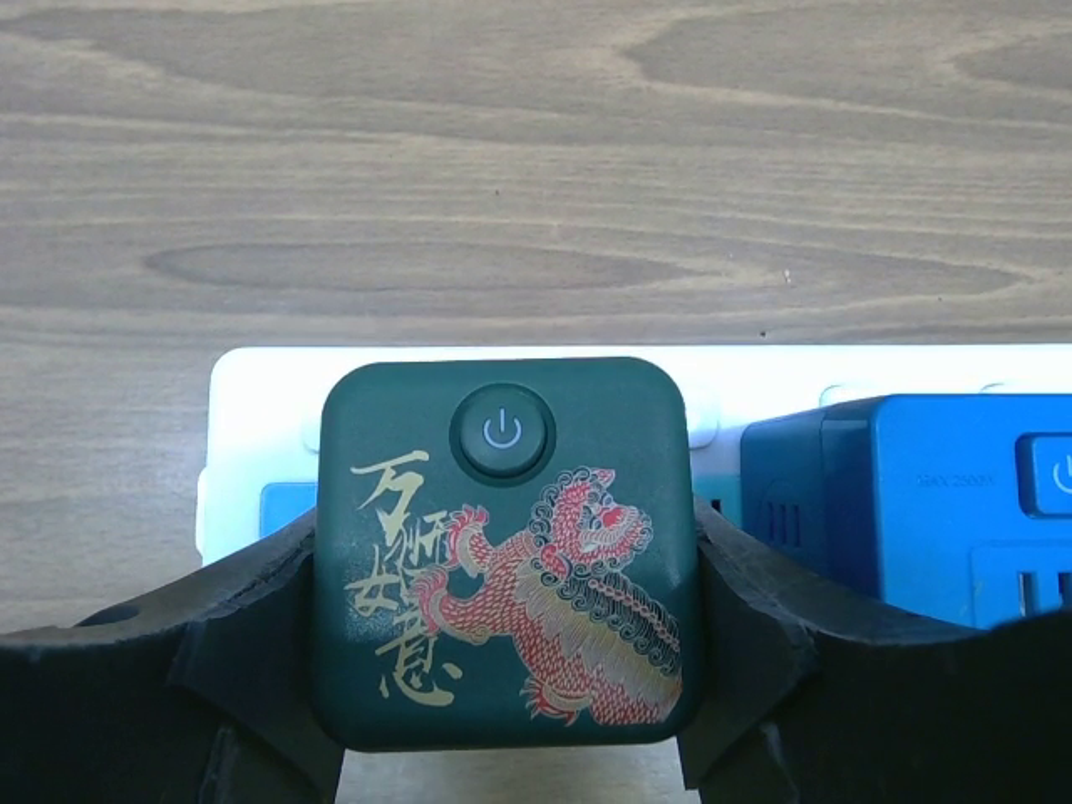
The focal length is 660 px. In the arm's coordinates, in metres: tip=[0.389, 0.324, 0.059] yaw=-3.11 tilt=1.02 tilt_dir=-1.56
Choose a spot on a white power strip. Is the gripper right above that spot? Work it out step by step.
White power strip: pixel (270, 392)
Going straight down, the gripper lands at: (516, 492)
Offset right in the image ≈ -0.058 m
Offset up in the image ≈ 0.025 m
Image right, in the arm's axes = (cos(yaw), sin(yaw)) = (cos(-3.11), sin(-3.11)) = (-1.000, -0.032)
Image up, in the arm's axes = (-sin(yaw), cos(yaw)) = (0.032, -1.000)
Move = offset right × image right + offset up × image up = -0.058 × (-1.000, -0.032) + 0.025 × (0.032, -1.000) = (0.059, -0.023) m
Goal = tip + move = (0.389, 0.324) + (0.059, -0.023) = (0.448, 0.301) m
Length of the move = √(0.059² + (-0.023)²) = 0.063 m
Lined up (within 0.02 m)? 0.063 ≥ 0.02, so no
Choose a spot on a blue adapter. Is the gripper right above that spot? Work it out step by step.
Blue adapter: pixel (928, 501)
Going straight down, the gripper lands at: (516, 492)
Offset right in the image ≈ 0.063 m
Offset up in the image ≈ -0.003 m
Image right, in the arm's axes = (cos(yaw), sin(yaw)) = (cos(-3.11), sin(-3.11)) = (-1.000, -0.032)
Image up, in the arm's axes = (-sin(yaw), cos(yaw)) = (0.032, -1.000)
Move = offset right × image right + offset up × image up = 0.063 × (-1.000, -0.032) + (-0.003) × (0.032, -1.000) = (-0.063, 0.001) m
Goal = tip + move = (0.389, 0.324) + (-0.063, 0.001) = (0.326, 0.325) m
Length of the move = √((-0.063)² + 0.001²) = 0.063 m
Lined up (within 0.02 m)? 0.063 ≥ 0.02, so no
